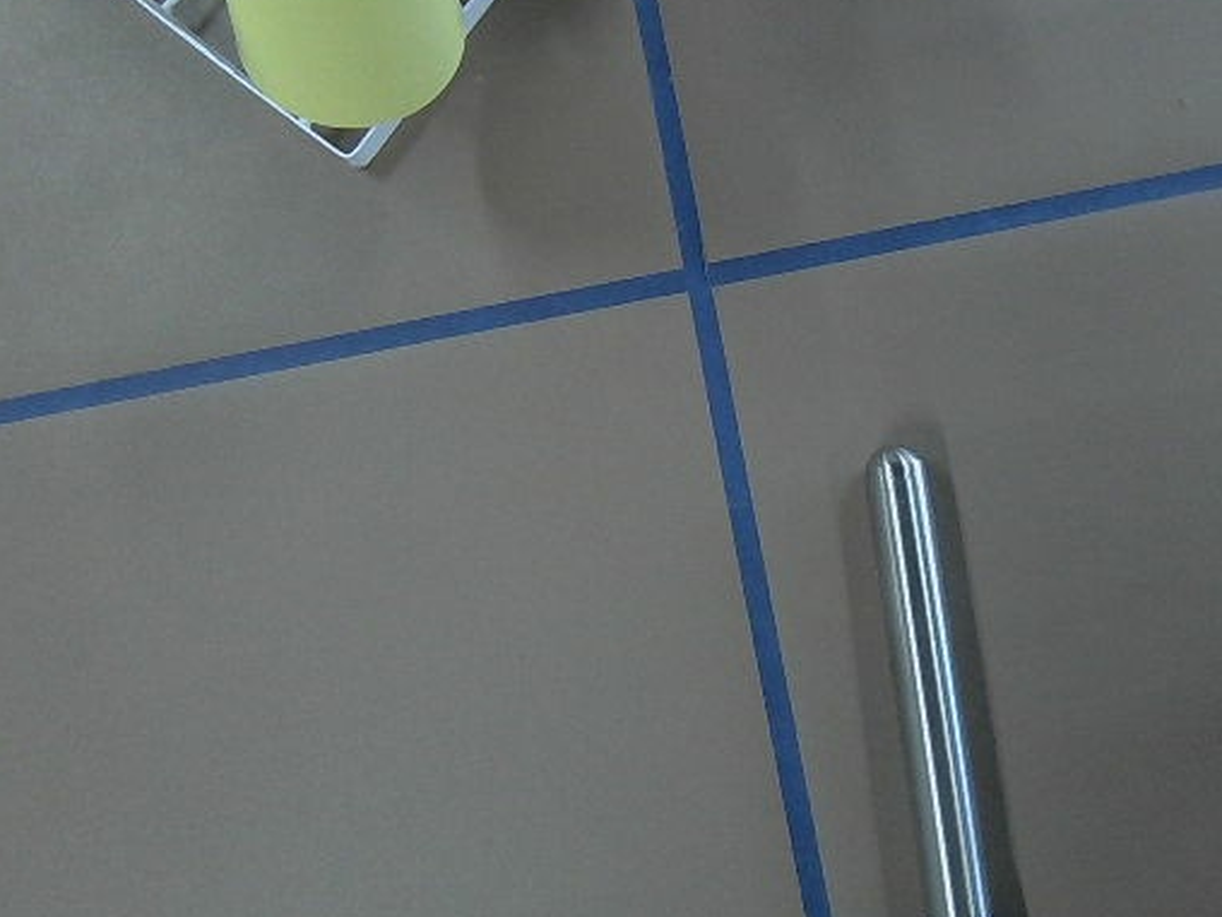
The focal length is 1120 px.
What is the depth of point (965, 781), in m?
0.412
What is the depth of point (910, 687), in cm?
41.8
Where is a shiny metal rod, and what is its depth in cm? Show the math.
Pixel: (929, 694)
Endpoints: (899, 711), (961, 703)
Size in the image = √((961 − 899)² + (711 − 703)²) = 63 px
Actual size ≈ 2.3 cm
Distance = focal length × actual size ÷ size in the image = 1120 × 2.3 ÷ 63 = 40.9 cm
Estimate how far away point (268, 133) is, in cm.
46.4
